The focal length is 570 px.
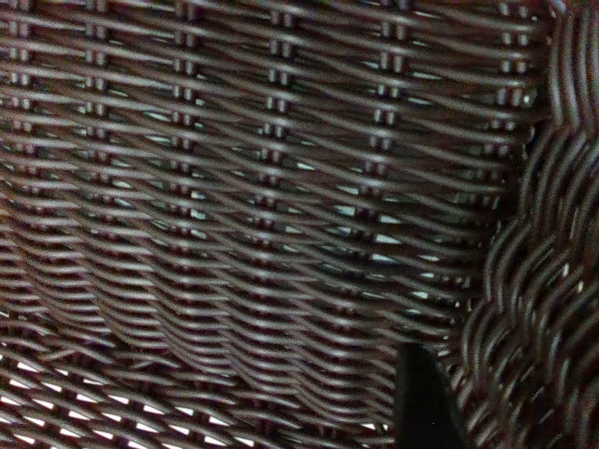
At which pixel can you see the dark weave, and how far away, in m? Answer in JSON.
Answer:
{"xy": [263, 187], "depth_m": 0.170}

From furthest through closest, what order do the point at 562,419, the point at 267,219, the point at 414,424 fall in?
the point at 267,219, the point at 562,419, the point at 414,424

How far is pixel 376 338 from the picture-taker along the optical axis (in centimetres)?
18.4

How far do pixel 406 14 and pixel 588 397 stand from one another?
0.095 meters

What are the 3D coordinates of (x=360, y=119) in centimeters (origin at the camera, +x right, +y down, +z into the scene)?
(1.8, -3.0, 15.3)

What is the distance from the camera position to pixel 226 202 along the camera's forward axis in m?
0.174

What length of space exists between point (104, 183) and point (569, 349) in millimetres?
142

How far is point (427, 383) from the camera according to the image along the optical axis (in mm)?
105

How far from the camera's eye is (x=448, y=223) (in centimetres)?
16.1

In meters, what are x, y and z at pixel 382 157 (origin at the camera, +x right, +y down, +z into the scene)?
(0.024, -0.020, 0.156)

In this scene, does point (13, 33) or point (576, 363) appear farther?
point (13, 33)

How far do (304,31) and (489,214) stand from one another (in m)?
0.070

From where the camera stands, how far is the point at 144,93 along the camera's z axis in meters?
0.167

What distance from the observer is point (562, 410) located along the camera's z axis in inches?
5.01

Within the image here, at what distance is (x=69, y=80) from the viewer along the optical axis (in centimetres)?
17.2

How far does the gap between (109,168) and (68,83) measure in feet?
0.091

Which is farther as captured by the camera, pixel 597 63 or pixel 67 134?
pixel 67 134

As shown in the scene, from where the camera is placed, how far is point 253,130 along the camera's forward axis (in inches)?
6.47
